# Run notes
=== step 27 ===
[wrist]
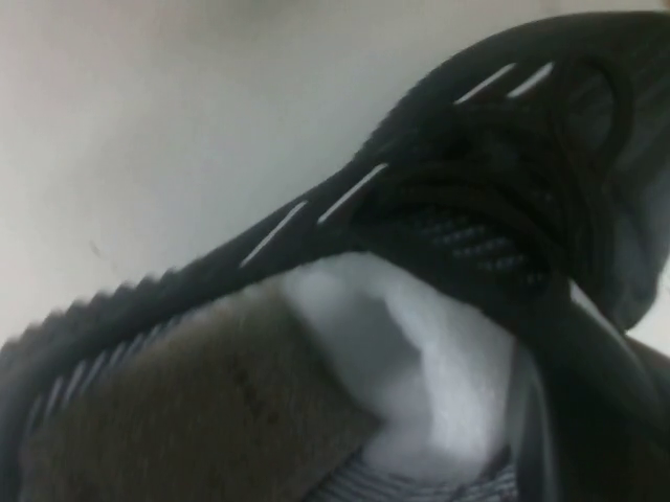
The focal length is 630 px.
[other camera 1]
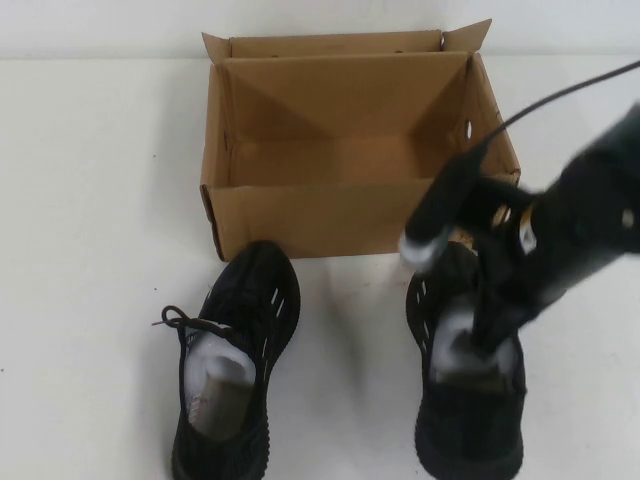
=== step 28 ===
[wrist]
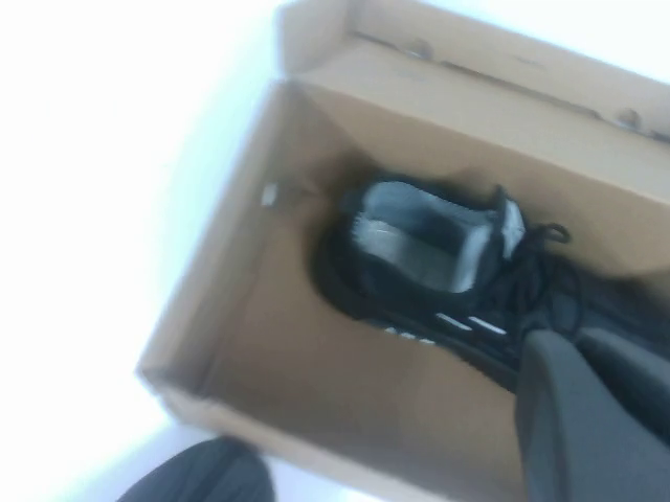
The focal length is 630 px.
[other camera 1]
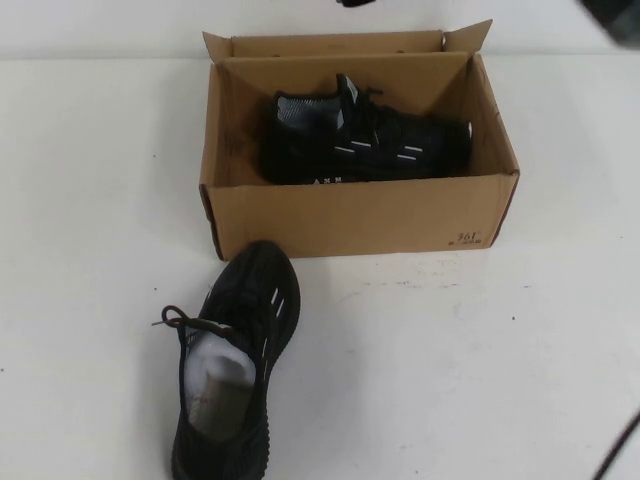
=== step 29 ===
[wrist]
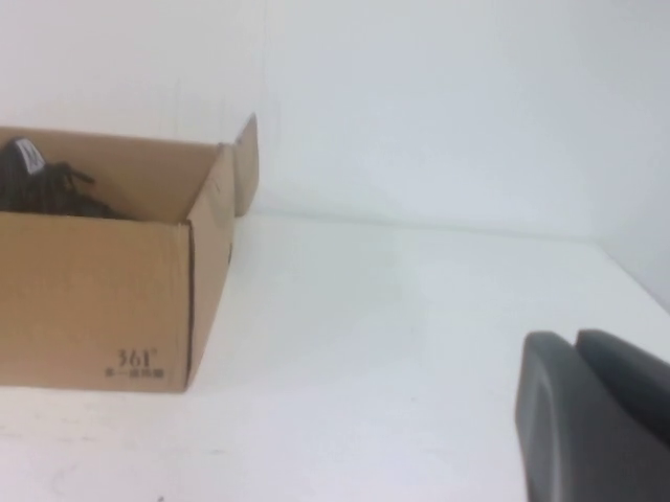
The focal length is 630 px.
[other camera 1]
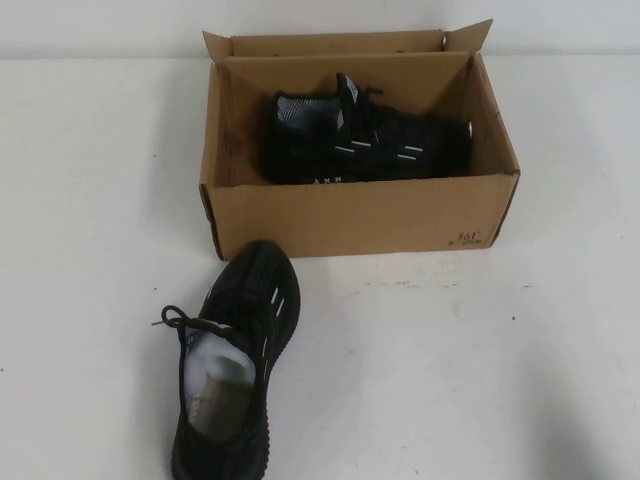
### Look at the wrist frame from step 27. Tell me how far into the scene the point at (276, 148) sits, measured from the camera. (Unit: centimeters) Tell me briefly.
Close to 23.8 cm.

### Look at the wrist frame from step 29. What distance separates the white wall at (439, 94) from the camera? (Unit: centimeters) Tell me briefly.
About 62.8 cm from the camera.

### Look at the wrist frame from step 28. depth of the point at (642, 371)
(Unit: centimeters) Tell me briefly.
Roughly 9.8 cm from the viewpoint.

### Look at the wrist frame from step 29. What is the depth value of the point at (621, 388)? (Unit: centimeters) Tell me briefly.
Looks like 9.5 cm.

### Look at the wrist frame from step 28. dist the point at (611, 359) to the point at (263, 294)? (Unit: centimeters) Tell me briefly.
Estimated: 36.6 cm.

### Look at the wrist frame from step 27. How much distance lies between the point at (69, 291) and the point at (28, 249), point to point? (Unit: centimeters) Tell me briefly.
Somewhere around 2.0 cm.

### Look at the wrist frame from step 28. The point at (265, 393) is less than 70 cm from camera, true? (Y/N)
Y.

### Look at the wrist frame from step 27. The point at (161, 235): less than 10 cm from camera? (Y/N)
N.

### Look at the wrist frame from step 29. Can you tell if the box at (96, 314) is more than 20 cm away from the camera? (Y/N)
Y.

